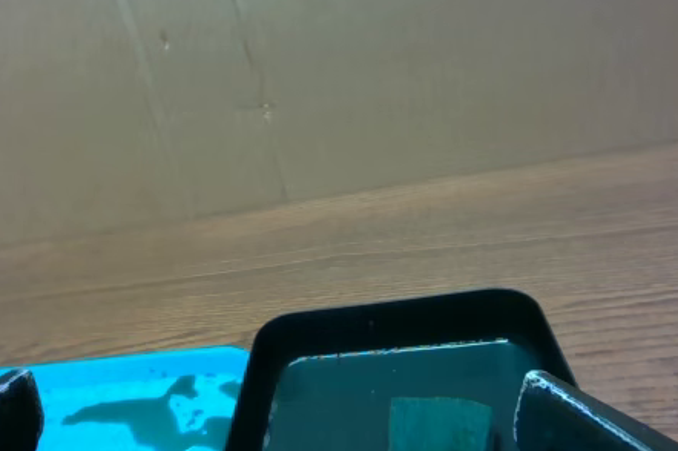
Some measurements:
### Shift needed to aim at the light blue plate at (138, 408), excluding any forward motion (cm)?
left: 10.5 centimetres, then down: 21.7 centimetres

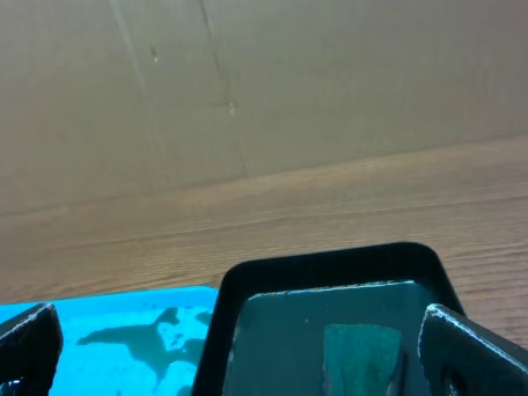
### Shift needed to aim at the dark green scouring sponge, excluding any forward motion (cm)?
right: 8.4 centimetres, then down: 13.7 centimetres

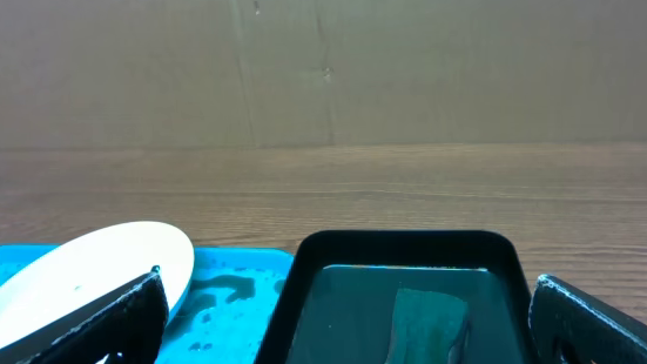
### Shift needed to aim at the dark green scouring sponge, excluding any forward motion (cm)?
right: 5.9 centimetres, then down: 15.0 centimetres

